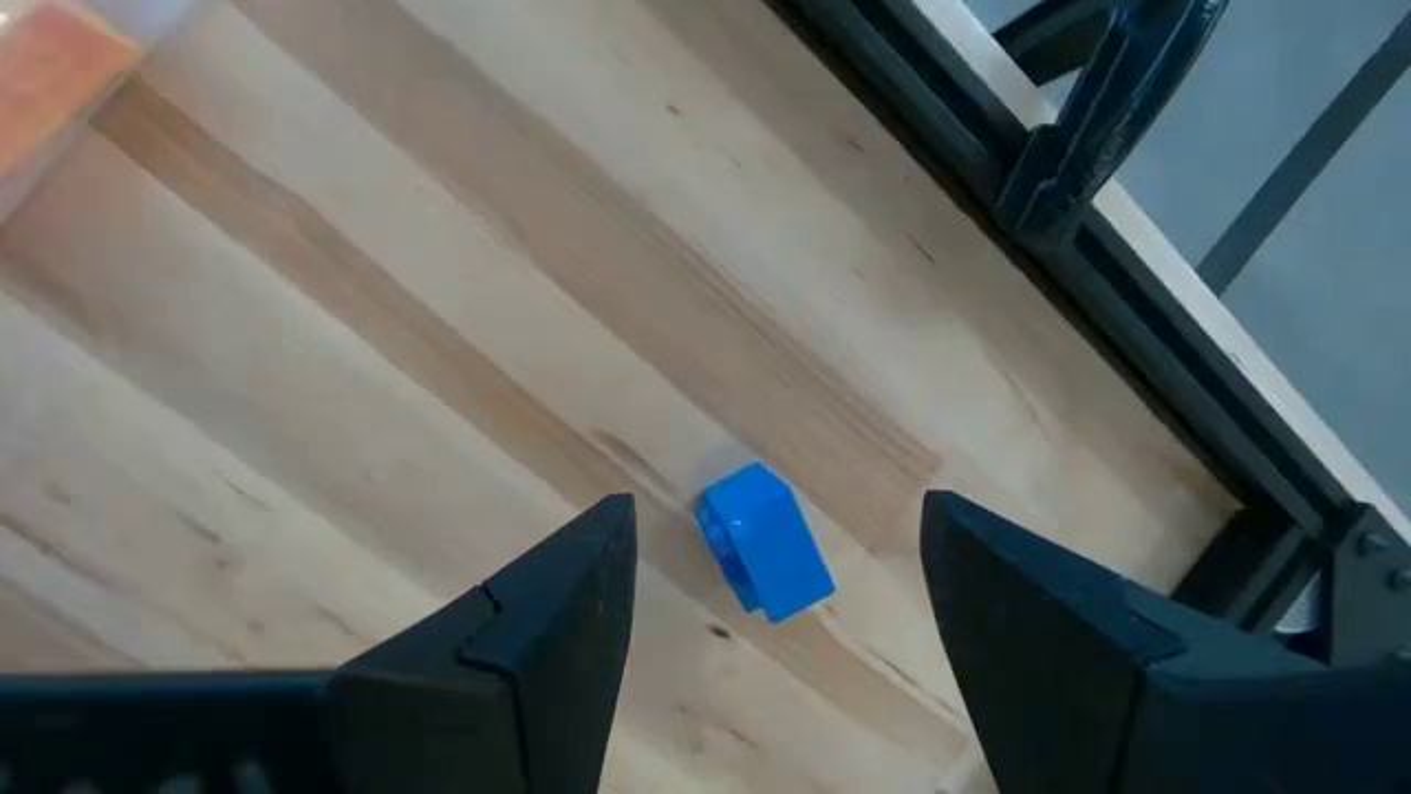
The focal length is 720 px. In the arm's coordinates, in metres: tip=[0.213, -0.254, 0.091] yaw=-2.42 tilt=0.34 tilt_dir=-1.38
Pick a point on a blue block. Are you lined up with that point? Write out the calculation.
Blue block: at (757, 532)
Spot straight below the gripper: (689, 439)
Gap right in the picture ≈ 0.013 m
Gap up in the picture ≈ -0.020 m
Picture right, in the arm's axes = (cos(yaw), sin(yaw)) = (cos(-2.42), sin(-2.42)) = (-0.751, -0.661)
Picture up, in the arm's axes = (-sin(yaw), cos(yaw)) = (0.661, -0.751)
Move = gap right * picture right + gap up * picture up = 0.013 * (-0.751, -0.661) + (-0.020) * (0.661, -0.751) = (-0.023, 0.006) m
Target = tip + move = (0.213, -0.254) + (-0.023, 0.006) = (0.190, -0.248) m
Distance to move = sqrt((-0.023)^2 + 0.006^2) = 0.024 m
Lined up (within 0.02 m)? 0.024 >= 0.02, so no
